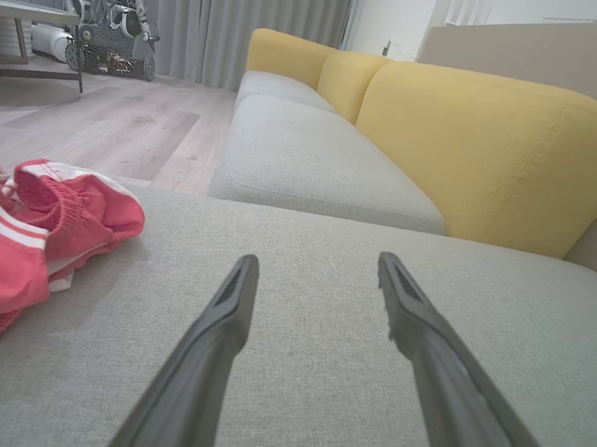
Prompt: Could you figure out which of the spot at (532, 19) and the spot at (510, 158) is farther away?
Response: Ranking the spot at (532, 19) and the spot at (510, 158) by depth, the farther comes out as the spot at (532, 19).

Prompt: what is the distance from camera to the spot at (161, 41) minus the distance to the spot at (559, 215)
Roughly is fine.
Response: The distance from the camera to the spot at (161, 41) minus the distance to the spot at (559, 215) comes out to 258 cm.

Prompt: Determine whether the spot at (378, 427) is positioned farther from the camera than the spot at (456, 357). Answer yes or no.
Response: Yes

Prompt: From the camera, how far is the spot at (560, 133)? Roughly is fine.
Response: Measured from the camera, the spot at (560, 133) is 58 cm away.

